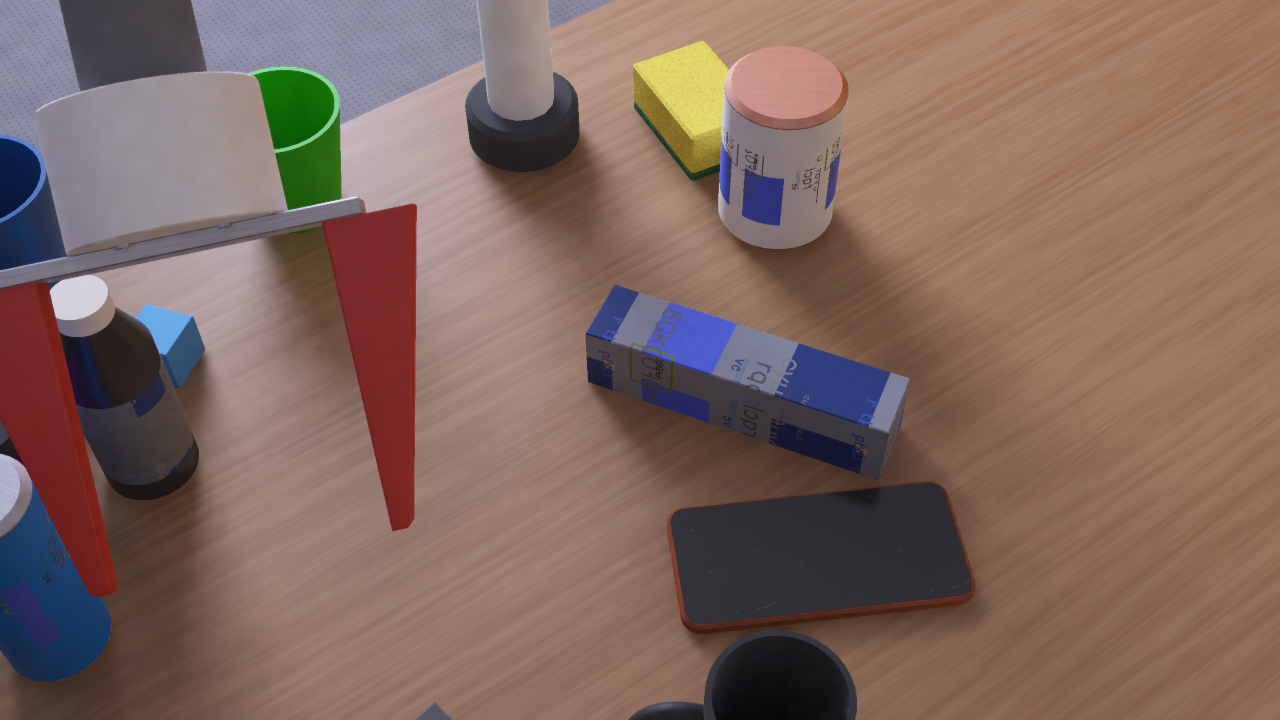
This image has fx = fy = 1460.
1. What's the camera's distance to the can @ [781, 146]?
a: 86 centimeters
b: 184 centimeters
a: 86 centimeters
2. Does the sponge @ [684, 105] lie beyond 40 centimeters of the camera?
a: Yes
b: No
a: Yes
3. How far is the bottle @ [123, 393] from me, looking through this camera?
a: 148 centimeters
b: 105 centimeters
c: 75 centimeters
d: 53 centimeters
c: 75 centimeters
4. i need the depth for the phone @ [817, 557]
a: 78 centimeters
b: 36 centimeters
a: 78 centimeters
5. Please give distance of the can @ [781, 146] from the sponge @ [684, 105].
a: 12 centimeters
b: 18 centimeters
a: 12 centimeters
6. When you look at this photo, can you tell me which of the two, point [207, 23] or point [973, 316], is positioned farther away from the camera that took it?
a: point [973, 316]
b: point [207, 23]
b: point [207, 23]
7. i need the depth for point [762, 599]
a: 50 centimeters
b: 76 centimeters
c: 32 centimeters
b: 76 centimeters
